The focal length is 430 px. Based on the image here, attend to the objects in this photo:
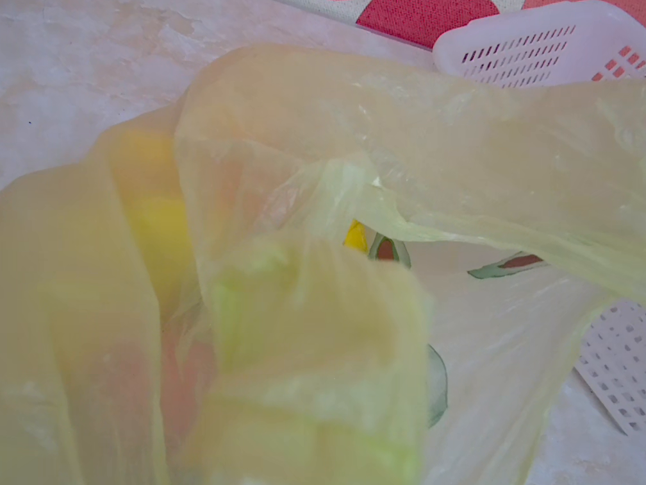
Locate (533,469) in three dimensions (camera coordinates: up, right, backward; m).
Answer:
(-0.149, 0.145, -0.309)

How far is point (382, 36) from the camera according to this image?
1.719ft

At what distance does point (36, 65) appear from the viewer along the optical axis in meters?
0.355

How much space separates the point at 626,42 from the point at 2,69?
570mm

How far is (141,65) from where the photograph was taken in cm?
39.2

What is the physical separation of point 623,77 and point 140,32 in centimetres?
47.3

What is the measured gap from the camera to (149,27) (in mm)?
421

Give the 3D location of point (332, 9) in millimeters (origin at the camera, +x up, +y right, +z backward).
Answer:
(262, 7, -551)

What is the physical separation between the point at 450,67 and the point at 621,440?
29.1cm

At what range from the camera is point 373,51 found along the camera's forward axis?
0.508 metres

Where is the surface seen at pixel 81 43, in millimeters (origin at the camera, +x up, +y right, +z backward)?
(169, -223, -384)

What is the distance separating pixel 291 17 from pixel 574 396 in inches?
17.28

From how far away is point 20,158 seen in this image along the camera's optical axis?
0.306m

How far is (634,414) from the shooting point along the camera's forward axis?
357mm

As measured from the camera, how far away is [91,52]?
1.253 ft

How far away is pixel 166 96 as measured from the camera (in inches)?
15.07
